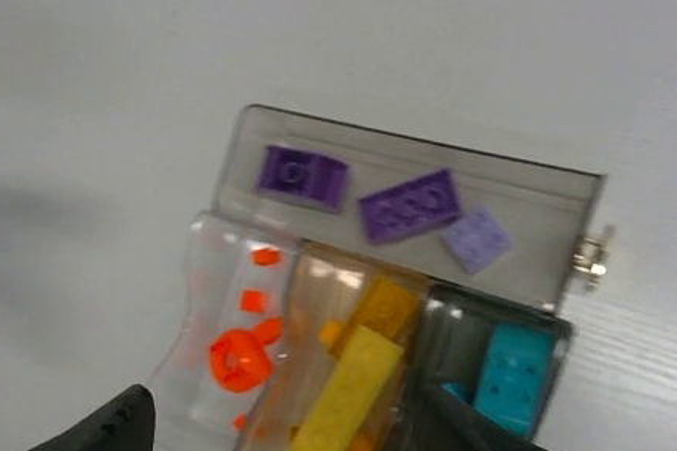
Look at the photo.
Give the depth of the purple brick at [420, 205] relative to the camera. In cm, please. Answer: approx. 40 cm
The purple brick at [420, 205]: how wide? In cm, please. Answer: approx. 4 cm
